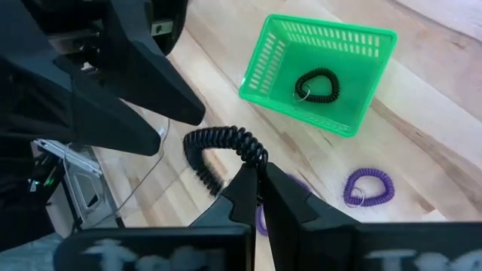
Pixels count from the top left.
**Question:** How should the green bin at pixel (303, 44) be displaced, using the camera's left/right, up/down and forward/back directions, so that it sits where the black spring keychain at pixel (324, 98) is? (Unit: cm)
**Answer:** Right 1.9 cm, down 7.8 cm, back 2.6 cm

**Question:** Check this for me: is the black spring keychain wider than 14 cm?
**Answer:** No

